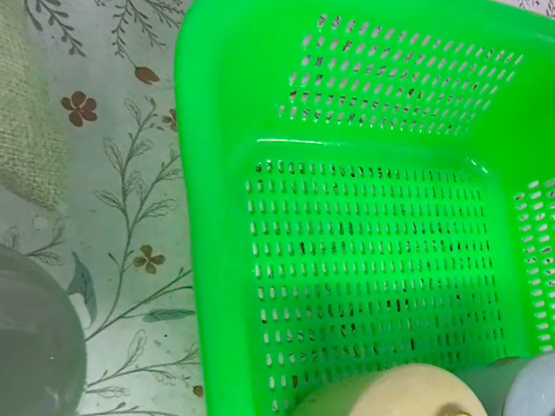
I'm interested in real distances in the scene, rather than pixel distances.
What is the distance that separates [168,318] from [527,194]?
0.793 feet

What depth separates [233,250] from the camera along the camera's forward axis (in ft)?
0.687

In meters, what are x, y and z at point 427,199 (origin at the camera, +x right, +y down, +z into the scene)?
(0.099, -0.006, 0.352)

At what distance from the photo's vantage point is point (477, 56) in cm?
30.0

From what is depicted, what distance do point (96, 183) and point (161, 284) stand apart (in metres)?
0.056

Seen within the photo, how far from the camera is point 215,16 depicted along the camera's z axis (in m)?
0.241

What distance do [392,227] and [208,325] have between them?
17.4 cm

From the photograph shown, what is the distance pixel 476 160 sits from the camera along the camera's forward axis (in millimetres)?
370

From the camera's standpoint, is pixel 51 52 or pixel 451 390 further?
pixel 51 52

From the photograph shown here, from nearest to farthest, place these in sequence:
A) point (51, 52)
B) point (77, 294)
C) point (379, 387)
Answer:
point (379, 387) < point (77, 294) < point (51, 52)

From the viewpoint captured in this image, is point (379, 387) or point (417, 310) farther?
point (417, 310)

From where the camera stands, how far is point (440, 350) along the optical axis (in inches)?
12.57

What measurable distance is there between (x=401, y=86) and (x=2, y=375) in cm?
23.3

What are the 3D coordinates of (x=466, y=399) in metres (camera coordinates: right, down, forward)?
(0.081, 0.077, 0.215)

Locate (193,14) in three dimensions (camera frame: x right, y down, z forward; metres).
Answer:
(-0.029, -0.067, 0.238)

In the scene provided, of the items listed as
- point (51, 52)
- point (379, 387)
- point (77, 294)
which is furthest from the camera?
point (51, 52)

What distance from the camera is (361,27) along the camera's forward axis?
28.1cm

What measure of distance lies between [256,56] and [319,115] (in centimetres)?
6.2

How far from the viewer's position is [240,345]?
0.642 feet

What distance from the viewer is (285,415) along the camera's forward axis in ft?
0.926

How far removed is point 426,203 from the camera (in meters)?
0.350

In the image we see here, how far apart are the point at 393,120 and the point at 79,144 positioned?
170 mm

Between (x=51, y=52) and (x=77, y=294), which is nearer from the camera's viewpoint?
(x=77, y=294)
